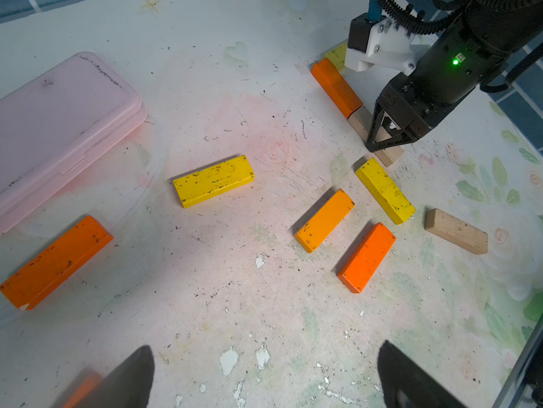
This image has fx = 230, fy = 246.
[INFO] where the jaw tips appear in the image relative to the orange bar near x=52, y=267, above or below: below
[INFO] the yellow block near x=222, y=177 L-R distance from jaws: 51 mm left
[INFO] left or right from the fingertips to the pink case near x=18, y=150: left
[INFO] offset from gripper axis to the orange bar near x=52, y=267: 196 mm left / 45 mm down
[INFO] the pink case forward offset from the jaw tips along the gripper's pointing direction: 153 mm
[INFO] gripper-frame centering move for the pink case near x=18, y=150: 230 mm left / 44 mm up
